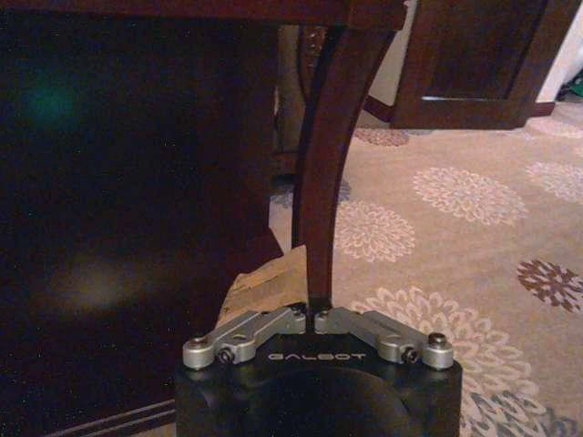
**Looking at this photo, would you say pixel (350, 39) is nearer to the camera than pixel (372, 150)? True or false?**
True

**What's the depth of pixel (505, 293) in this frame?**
~99.0 cm

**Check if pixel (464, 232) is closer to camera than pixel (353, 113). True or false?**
False

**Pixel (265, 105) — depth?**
~80.9 cm

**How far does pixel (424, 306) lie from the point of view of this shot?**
~93.3 cm

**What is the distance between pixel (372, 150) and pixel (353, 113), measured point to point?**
~128.1 cm

